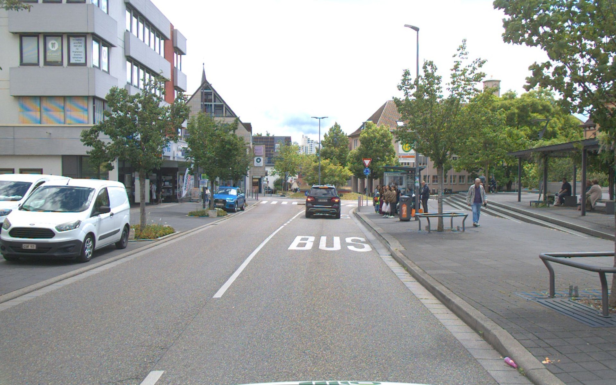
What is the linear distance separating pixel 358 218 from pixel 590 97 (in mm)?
22171

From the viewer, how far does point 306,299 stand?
7.37 metres

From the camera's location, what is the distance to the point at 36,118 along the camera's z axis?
3159 centimetres

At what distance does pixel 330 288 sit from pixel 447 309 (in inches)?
76.2

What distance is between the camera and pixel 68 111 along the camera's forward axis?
104 ft

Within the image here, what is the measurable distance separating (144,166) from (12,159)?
14888mm

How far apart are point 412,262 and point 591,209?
1432 centimetres

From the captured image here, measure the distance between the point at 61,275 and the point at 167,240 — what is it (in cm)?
670

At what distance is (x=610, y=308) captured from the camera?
5891 millimetres

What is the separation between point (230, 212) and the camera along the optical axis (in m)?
34.8

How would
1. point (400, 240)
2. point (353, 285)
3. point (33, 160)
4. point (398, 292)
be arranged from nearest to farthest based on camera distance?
point (398, 292) < point (353, 285) < point (400, 240) < point (33, 160)

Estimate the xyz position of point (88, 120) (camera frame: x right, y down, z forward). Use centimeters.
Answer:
(-1373, -403, 3167)

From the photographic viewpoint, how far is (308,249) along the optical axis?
13639 mm

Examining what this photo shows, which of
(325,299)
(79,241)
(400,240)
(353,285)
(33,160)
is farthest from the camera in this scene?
(33,160)

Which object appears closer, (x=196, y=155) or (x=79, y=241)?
(x=79, y=241)

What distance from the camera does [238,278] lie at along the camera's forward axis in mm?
9025

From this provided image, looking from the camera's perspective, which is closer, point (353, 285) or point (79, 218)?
point (353, 285)

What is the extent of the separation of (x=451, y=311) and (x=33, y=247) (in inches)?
321

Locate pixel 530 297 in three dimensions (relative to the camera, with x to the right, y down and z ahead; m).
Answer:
(2.92, 1.39, 6.97)

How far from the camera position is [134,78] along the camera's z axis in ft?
128

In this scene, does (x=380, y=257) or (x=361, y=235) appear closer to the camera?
(x=380, y=257)

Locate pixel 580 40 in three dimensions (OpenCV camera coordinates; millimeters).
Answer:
(3157, -1673, 6111)

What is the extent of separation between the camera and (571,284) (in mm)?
7851
